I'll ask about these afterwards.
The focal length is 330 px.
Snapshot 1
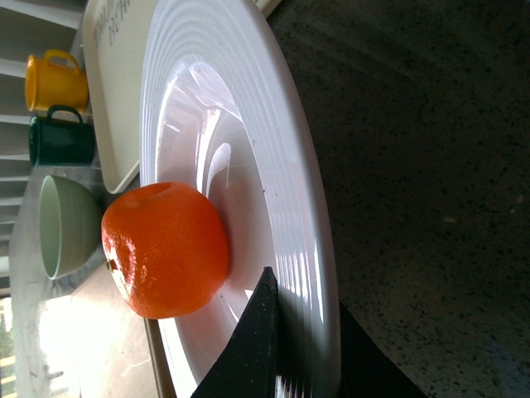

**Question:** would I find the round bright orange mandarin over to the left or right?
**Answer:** left

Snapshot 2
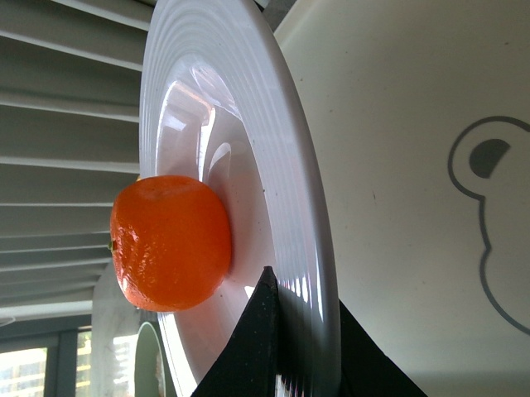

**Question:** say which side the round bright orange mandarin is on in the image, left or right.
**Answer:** left

